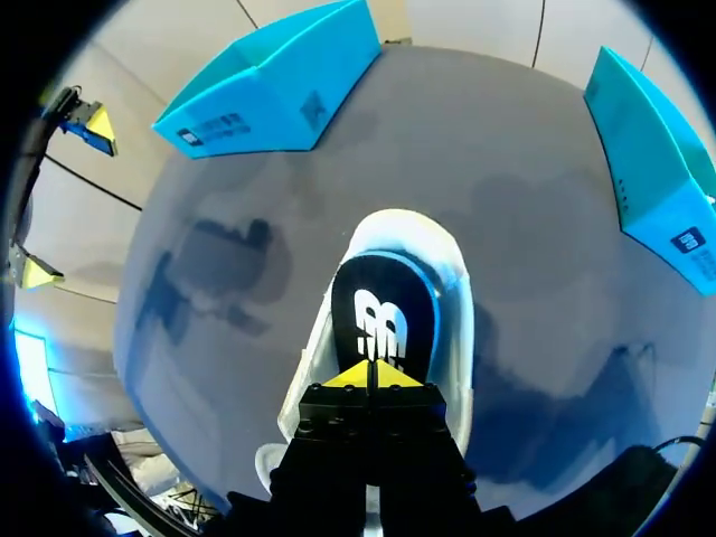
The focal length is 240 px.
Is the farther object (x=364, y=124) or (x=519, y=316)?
(x=364, y=124)

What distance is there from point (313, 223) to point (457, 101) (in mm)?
254

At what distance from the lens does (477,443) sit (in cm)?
16.0

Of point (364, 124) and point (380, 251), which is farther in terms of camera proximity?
point (364, 124)

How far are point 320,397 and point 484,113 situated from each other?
0.341 metres

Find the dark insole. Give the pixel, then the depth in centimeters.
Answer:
(380, 319), 11.7 centimeters

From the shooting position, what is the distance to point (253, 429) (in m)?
0.208

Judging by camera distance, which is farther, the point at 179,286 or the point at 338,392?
the point at 179,286

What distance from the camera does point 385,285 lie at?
109mm

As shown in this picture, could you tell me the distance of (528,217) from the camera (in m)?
0.194

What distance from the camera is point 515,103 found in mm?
225

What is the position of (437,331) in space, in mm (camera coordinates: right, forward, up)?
(30, 107, -27)

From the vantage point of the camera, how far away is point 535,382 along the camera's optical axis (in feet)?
0.528

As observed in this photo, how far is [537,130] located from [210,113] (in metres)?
0.438

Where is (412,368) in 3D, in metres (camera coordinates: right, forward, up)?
(0.020, 0.117, -0.049)

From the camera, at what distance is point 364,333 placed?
0.123m

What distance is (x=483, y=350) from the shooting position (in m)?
0.180

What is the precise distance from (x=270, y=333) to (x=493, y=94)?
0.433 m
